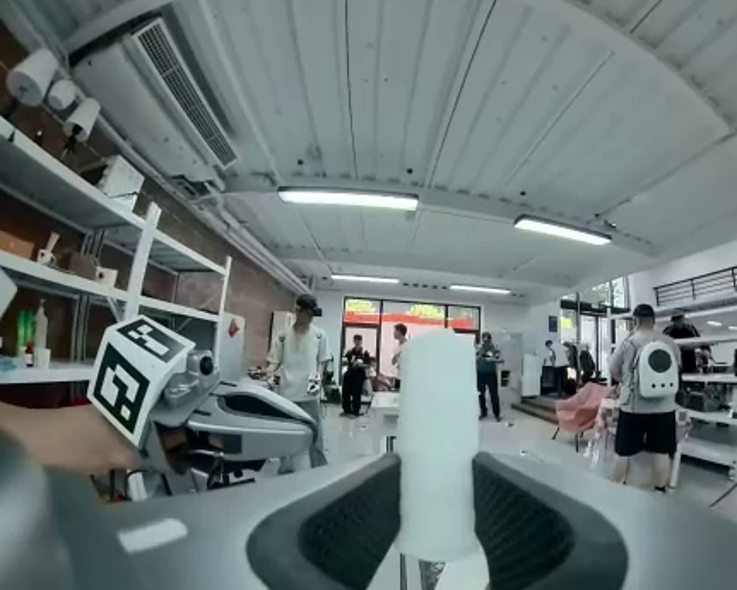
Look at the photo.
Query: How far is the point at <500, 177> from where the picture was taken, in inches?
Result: Around 82.1in
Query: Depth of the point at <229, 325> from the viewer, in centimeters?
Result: Around 251.8cm
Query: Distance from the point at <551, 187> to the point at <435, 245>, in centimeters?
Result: Around 190.0cm
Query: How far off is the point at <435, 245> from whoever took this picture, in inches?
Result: Around 146.6in
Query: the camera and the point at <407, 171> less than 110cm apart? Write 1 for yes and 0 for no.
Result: 0
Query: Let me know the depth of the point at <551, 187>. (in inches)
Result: Around 78.7in
